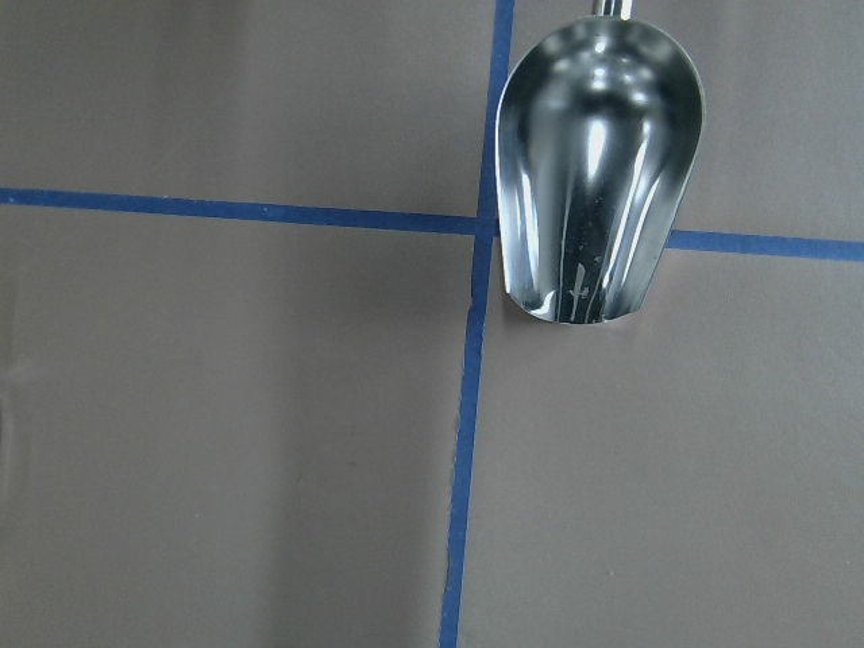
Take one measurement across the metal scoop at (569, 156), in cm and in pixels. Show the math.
True span ≈ 9.6 cm
Opposite edges: (496, 135), (684, 191)
Span in pixels = √((684 − 496)² + (191 − 135)²) = 196 px
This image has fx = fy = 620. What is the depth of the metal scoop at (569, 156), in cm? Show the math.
Distance = focal length × true span / span in pixels = 620 × 9.6 / 196 = 30.4 cm
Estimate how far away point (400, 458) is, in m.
0.351
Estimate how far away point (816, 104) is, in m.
0.325
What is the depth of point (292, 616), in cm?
35.8
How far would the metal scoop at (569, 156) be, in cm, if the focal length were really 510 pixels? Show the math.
Distance = focal length × true span / span in pixels = 510 × 9.6 / 196 = 25.0 cm
